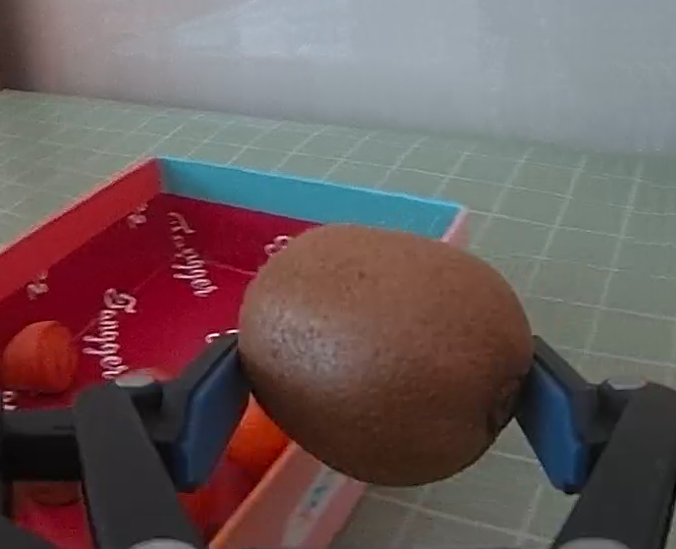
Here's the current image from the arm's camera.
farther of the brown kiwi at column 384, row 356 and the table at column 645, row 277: The table.
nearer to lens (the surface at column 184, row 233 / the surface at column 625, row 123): The surface at column 184, row 233.
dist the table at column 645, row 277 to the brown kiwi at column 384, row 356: 25.9 centimetres.
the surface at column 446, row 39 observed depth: 48.2 centimetres.
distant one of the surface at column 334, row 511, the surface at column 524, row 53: The surface at column 524, row 53.
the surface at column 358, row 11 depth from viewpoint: 50.3 centimetres.
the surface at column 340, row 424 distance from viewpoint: 11.0 centimetres.
